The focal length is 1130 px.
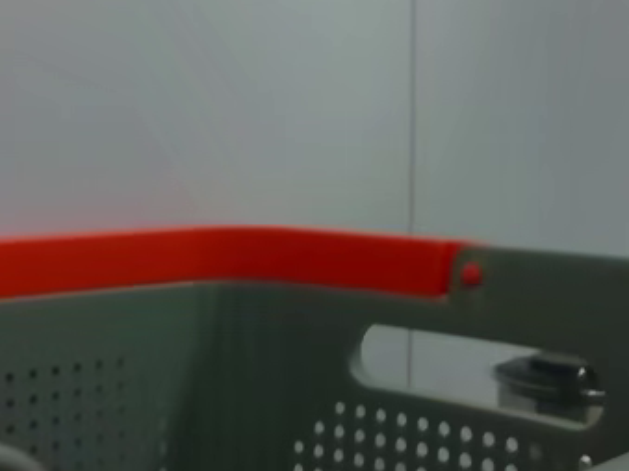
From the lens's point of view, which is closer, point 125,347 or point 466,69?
point 125,347

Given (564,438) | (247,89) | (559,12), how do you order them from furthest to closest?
(559,12)
(247,89)
(564,438)

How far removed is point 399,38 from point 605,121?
22.8 cm

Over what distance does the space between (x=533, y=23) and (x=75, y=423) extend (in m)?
0.41

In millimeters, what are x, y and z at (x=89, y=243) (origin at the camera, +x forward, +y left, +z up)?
(464, 93, -4)

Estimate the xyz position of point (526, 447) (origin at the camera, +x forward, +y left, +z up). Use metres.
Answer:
(0.427, -0.078, -0.078)

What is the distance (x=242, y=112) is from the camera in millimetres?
543

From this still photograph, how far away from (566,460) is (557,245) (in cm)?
35.9

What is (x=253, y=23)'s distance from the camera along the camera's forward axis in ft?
1.78

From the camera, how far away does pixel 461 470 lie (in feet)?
1.46

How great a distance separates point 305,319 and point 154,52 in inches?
5.39

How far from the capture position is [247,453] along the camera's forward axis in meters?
0.50

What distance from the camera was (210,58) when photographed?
20.69 inches

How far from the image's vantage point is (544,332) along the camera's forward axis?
0.42 meters

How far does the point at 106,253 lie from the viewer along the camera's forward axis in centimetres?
47.0

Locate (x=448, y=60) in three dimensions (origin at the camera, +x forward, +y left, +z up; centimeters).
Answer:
(65.8, -7.7, 10.2)

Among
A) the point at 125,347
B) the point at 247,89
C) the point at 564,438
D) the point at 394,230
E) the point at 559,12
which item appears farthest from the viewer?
the point at 559,12

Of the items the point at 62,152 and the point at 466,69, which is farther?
the point at 466,69

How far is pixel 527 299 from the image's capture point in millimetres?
425

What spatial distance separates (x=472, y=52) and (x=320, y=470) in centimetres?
29.6

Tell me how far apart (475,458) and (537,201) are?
12.90 inches

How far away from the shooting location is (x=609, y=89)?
0.79m

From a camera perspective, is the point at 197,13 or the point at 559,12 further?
the point at 559,12
